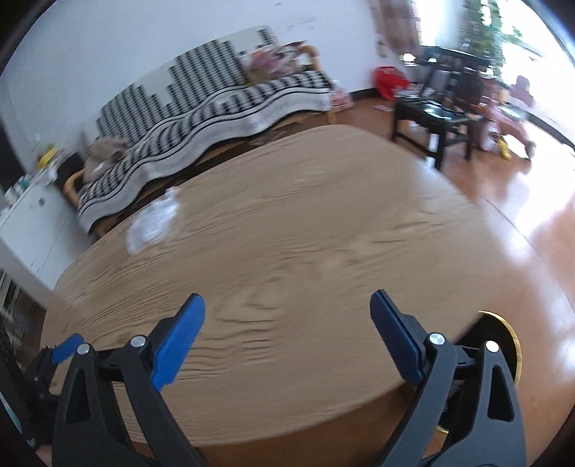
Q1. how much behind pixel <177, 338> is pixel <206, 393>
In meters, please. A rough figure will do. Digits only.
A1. 0.11

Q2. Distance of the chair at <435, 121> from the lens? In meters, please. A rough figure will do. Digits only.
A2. 0.79

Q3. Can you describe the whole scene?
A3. A mostly bare wooden table fills the middle of the view, with a crumpled white item near its far left edge and blue-tipped gripper fingers in the foreground. Behind it is a long seat draped in a black and white patterned cover, against a pale wall. A black chair and some blurry household things stand on the shiny floor toward the bright area at the right.

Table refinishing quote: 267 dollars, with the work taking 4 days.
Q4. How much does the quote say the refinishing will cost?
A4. 267 dollars

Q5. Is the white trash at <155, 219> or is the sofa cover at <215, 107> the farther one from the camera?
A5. sofa cover

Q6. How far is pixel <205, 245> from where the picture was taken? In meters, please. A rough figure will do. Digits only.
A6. 0.34

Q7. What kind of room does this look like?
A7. It looks like a living area in a home.

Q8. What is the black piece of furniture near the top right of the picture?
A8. It is a black chair.

